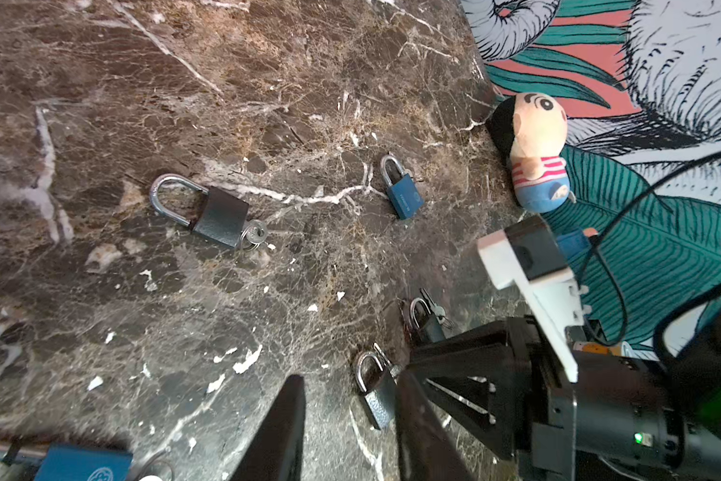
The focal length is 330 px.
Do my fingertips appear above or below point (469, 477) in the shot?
above
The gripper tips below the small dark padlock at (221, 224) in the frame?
yes
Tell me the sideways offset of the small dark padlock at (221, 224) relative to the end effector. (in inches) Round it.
left 3
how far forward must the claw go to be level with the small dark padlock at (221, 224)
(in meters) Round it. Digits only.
0.12
